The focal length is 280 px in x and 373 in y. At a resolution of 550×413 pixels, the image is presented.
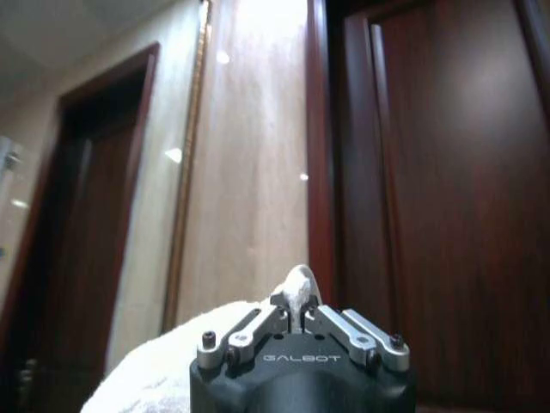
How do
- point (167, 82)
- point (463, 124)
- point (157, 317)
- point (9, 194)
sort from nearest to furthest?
point (463, 124) < point (157, 317) < point (167, 82) < point (9, 194)

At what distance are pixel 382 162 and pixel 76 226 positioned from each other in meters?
1.415

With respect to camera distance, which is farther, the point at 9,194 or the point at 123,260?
the point at 9,194

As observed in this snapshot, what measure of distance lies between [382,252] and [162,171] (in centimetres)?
80.9

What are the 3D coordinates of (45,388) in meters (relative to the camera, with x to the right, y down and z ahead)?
(-0.966, 0.556, 1.143)

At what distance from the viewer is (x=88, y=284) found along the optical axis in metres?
1.214

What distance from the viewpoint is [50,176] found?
1381 mm

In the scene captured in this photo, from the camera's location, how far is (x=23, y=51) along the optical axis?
1.541 m

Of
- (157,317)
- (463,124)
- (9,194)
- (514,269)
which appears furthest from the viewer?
(9,194)

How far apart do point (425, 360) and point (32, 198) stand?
1.770 metres

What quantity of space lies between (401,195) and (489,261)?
0.230m

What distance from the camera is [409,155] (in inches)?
31.37

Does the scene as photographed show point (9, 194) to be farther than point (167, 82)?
Yes

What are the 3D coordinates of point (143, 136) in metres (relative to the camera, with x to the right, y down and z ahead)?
(-0.574, -0.225, 1.165)

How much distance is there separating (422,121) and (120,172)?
125.8 cm

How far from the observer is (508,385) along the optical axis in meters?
0.586

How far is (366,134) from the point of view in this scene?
0.868 m

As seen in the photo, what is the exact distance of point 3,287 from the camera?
4.181 ft

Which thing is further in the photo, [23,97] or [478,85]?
[23,97]

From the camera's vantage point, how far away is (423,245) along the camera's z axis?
0.723 meters

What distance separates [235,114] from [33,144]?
1330 millimetres

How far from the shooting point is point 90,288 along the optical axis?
1.196 m

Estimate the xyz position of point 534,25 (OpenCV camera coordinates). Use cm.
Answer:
(66.4, -35.9, 74.0)
